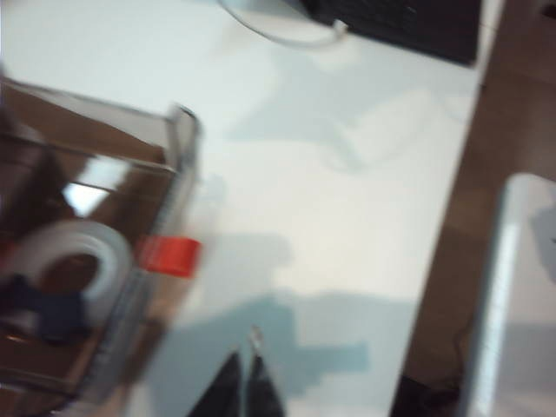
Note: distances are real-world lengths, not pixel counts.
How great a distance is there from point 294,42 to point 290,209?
0.261m

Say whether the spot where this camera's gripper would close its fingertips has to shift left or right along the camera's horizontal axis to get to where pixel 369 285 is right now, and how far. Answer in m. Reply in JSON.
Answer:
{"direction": "right", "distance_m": 0.085}

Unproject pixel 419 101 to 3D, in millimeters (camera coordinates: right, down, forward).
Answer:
(165, -134, 488)

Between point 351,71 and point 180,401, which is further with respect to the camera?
point 351,71

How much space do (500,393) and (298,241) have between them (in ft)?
0.676

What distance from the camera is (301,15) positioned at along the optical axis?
1.819 ft

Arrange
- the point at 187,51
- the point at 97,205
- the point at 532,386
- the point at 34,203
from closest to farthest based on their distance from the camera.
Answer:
1. the point at 34,203
2. the point at 97,205
3. the point at 532,386
4. the point at 187,51

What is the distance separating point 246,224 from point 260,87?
0.189 meters

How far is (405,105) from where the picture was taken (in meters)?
0.481

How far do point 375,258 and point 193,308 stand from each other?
0.557 ft

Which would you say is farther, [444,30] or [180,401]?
[444,30]

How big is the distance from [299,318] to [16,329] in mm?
197

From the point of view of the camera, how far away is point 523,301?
362 mm

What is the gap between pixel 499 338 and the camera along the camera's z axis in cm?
34.2

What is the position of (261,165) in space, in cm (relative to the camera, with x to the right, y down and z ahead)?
(-2.5, -4.6, 41.0)

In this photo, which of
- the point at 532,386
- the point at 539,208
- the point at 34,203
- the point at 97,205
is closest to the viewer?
the point at 34,203

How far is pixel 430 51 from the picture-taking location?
1.749 ft

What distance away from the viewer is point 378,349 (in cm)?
32.5

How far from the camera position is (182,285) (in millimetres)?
334

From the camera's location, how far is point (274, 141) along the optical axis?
430 millimetres

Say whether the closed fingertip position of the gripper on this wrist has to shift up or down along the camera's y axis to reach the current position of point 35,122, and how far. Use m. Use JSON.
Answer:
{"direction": "up", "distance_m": 0.087}

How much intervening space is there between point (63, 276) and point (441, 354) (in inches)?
42.22

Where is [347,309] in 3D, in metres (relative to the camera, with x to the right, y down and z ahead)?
(0.053, 0.086, 0.340)

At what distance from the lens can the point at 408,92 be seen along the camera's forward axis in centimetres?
49.5

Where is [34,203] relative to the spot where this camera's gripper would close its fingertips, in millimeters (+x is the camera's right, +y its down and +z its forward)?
(-138, -41, 137)

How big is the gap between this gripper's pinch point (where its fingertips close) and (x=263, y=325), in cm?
23.7

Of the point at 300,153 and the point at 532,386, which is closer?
the point at 532,386
